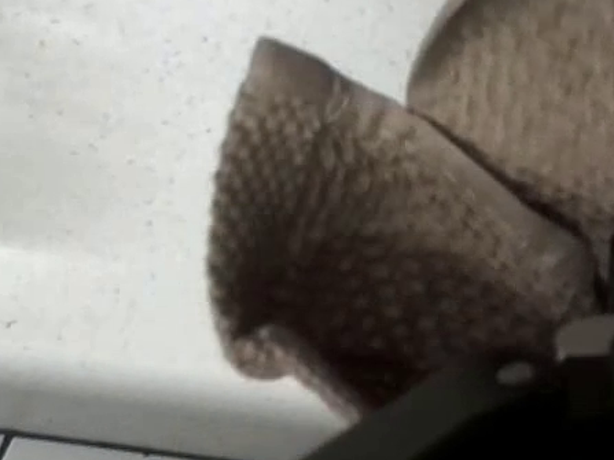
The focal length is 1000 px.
What is the distance between the camera and the surface at [84, 308]? Round it. Reply in plain English.
Answer:
The camera is 55 cm from the surface at [84, 308].
What is the distance between the camera and the surface at [171, 294]? Round it. Reply in plain English.
Answer:
The camera is 53 cm from the surface at [171, 294].
What is the distance between the camera and the surface at [171, 440]? Round it. Reply in plain English.
Answer:
The camera is 63 cm from the surface at [171, 440].
What is the distance between the camera and the surface at [337, 14]? Round it. Reply in plain English.
Answer:
The camera is 39 cm from the surface at [337, 14].
What is the distance between the camera and the surface at [120, 280]? Round it. Reply in plain English.
Answer:
The camera is 53 cm from the surface at [120, 280].
What is the distance between the camera and the surface at [166, 169]? Round it. Reply in plain English.
Answer:
The camera is 47 cm from the surface at [166, 169].
Tell me the distance between the camera and the surface at [438, 415]. Round it. Reply in plain English.
Answer:
Roughly 11 cm.
How far would I have to move to get from the surface at [171, 294] to the surface at [171, 440] in a straight line? Round it. Reply in plain English.
Answer:
About 14 cm.
